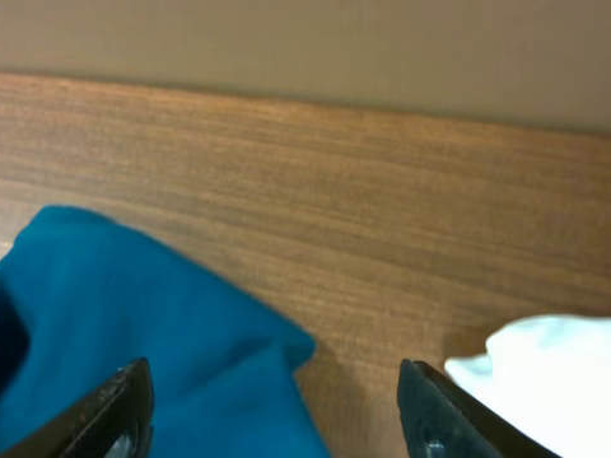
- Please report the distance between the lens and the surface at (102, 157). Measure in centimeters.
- 26.9 centimeters
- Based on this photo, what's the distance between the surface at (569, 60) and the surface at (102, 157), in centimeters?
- 28.8 centimeters
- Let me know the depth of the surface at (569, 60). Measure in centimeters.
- 23.4 centimeters
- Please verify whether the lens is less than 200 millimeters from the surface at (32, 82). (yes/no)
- No
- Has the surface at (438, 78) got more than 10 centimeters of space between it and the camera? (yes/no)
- Yes
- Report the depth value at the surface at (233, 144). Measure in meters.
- 0.273 meters
